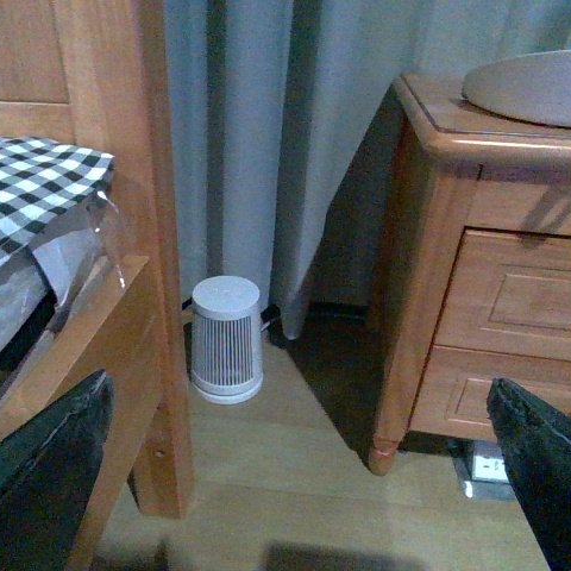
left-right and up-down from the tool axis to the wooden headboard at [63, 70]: Left by 15 centimetres, then up by 4 centimetres.
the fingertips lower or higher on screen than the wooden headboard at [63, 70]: Lower.
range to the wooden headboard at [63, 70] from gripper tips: 33 centimetres.
